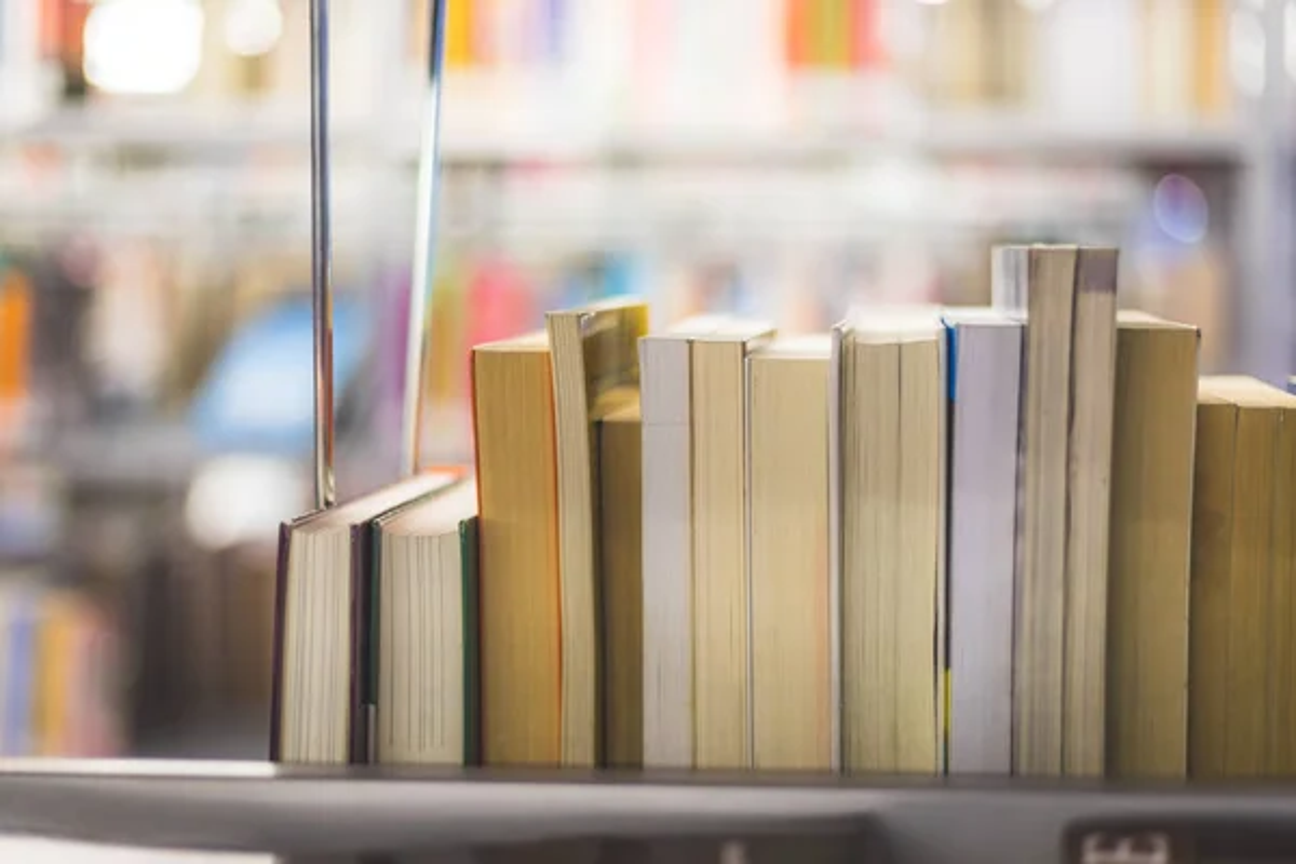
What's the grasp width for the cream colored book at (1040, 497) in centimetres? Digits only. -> 2.1
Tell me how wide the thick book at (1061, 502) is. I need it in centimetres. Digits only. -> 4.1
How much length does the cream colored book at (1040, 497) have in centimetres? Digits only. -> 23.7
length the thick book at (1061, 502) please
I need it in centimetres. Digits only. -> 23.6
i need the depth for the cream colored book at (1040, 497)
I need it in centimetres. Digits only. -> 94.9
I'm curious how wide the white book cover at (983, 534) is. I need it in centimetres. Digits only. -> 2.9
